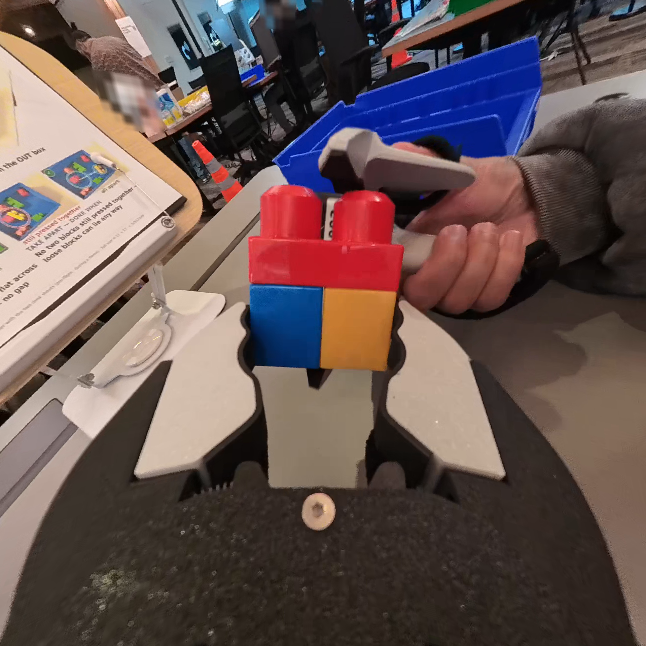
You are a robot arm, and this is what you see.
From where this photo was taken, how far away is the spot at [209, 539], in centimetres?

5 cm

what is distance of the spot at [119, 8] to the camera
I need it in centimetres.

393 cm

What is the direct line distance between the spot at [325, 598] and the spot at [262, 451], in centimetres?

4 cm

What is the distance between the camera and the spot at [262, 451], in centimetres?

8 cm

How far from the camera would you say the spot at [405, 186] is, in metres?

0.14 m

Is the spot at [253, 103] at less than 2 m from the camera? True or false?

false

